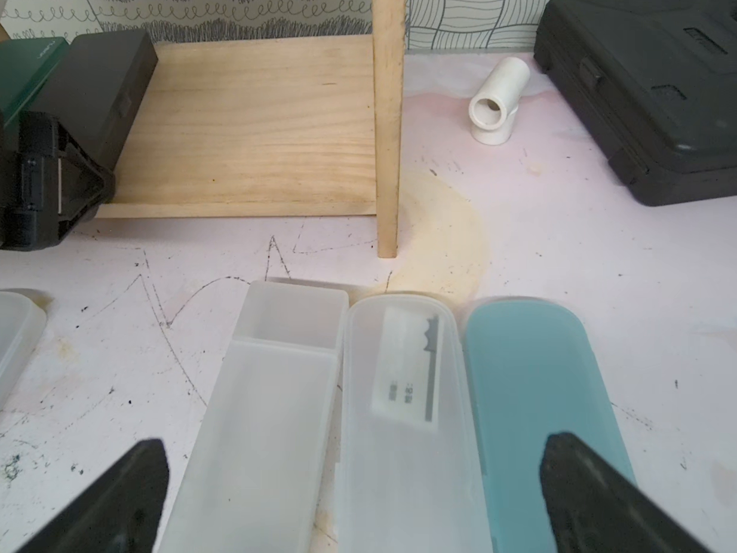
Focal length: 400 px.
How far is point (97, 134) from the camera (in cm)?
28.5
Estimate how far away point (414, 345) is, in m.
0.257
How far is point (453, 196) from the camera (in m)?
0.352
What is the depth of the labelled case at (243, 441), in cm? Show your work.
Real span ≈ 7.3 cm
Endpoints: (198, 434), (324, 456)
Span in pixels = √((324 − 198)² + (456 − 434)²) = 128 px
Depth = focal length × real span / span in pixels = 400 × 7.3 / 128 = 22.8 cm
